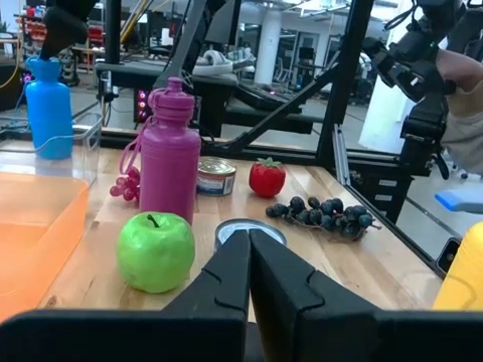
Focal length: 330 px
To bring the purple bottle at (170, 142) within the gripper's grasp, should the gripper travel toward the camera image's right side?
no
Starting from the middle of the photo, should the arm slide left or right to avoid the glossy green apple at (154, 251)?
right
If the robot's rightward approach in the camera view was meant to end in line with the glossy green apple at (154, 251), which error did it make, stopped short or overshot?
overshot
